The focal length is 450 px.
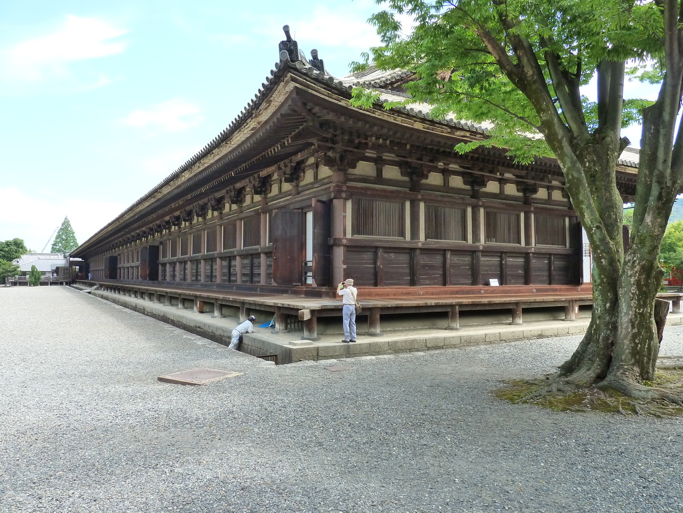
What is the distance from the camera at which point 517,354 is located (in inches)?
319

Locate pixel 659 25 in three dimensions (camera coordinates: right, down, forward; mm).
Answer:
(3456, -2503, 4941)

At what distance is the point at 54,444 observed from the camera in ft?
12.5

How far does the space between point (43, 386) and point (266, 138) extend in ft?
20.6

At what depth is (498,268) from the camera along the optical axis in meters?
12.6

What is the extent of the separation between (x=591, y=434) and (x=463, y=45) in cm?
499

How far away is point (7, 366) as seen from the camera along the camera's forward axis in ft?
24.3

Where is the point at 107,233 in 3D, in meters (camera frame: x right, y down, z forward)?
(-16.72, -1.65, 32.44)

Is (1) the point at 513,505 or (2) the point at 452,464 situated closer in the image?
(1) the point at 513,505

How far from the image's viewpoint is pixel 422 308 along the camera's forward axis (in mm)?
9148

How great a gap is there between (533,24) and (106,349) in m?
8.96

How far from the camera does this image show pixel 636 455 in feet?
11.4

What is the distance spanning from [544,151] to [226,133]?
24.6 ft

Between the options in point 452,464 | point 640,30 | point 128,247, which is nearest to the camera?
point 452,464

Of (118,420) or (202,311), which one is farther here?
(202,311)

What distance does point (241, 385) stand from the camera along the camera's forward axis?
226 inches

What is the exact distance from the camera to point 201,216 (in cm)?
1858

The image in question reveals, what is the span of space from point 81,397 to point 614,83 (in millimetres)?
7644

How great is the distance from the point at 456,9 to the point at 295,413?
4.98 m

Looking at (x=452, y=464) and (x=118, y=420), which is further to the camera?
(x=118, y=420)

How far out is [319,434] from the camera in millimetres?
3988

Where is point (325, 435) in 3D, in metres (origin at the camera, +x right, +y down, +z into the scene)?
(-0.14, 1.56, 3.96)

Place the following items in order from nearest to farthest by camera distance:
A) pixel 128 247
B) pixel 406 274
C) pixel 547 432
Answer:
pixel 547 432, pixel 406 274, pixel 128 247
